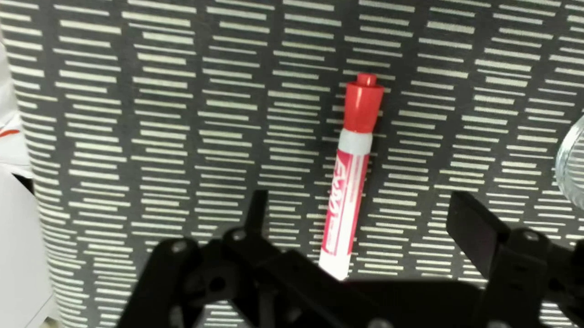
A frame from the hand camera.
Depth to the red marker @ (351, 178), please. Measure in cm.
18.2 cm.
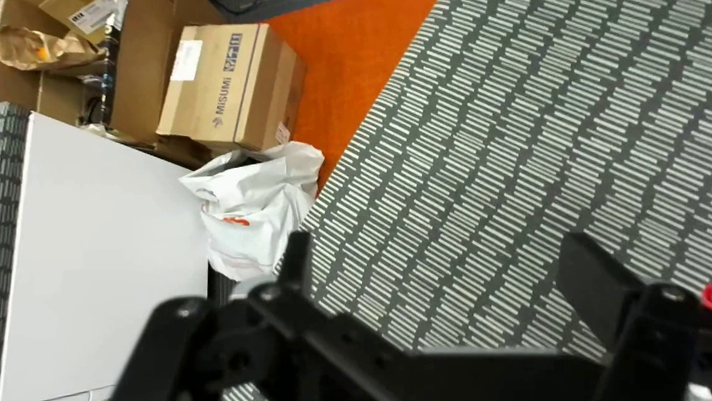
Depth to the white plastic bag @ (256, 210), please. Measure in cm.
95.6 cm.
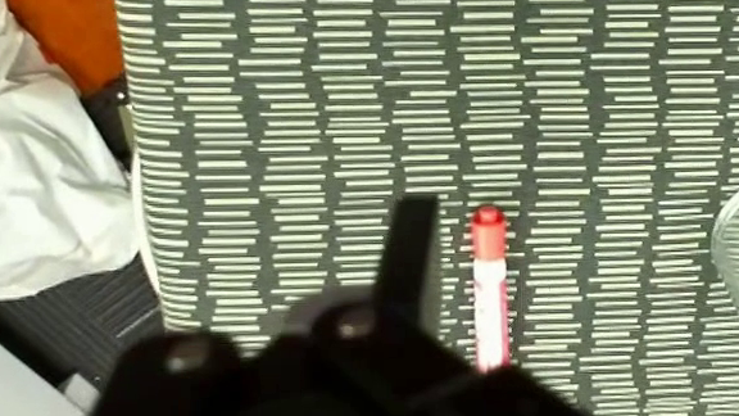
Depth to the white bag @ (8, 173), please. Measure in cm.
97.8 cm.
